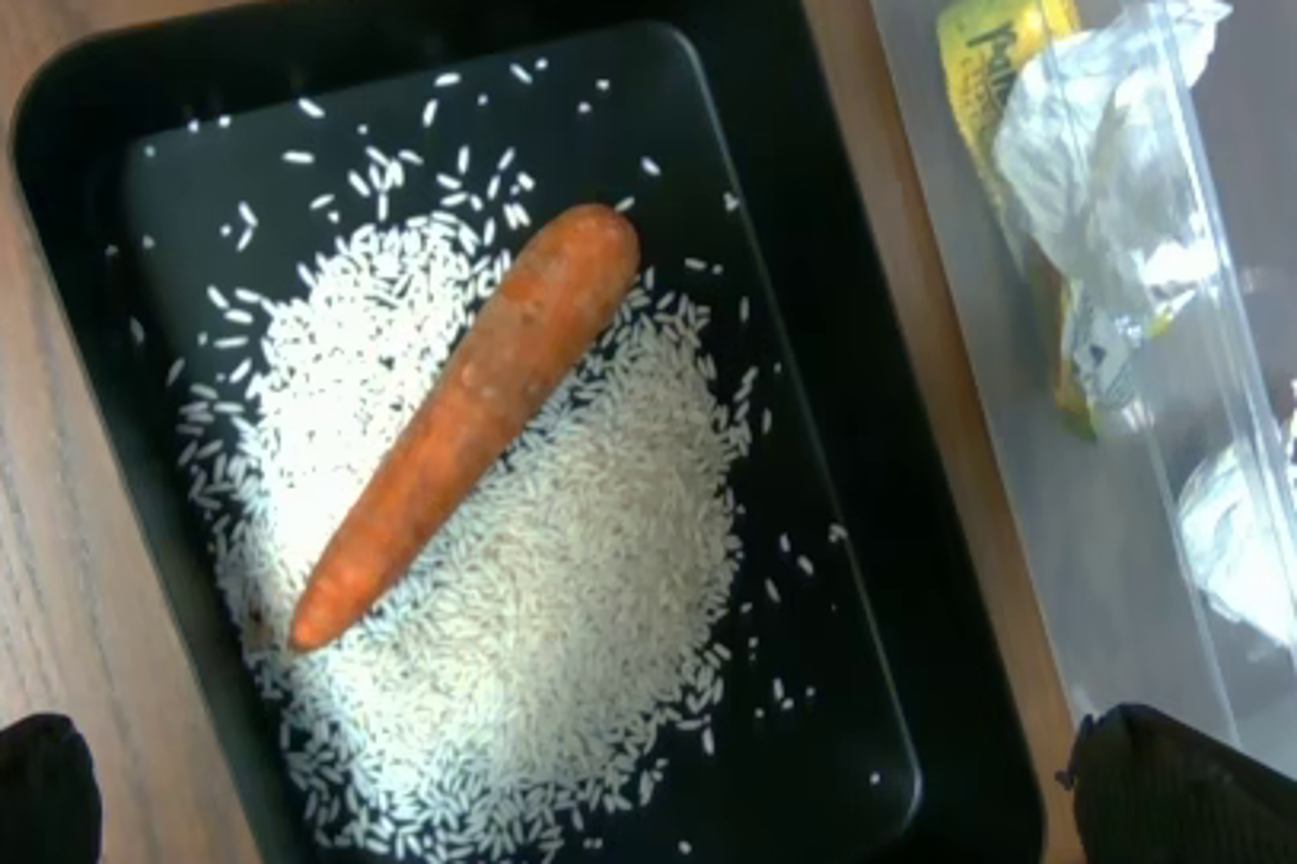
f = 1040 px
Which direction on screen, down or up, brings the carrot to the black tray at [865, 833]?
down
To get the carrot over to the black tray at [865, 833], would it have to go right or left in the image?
right
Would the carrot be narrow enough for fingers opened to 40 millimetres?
yes
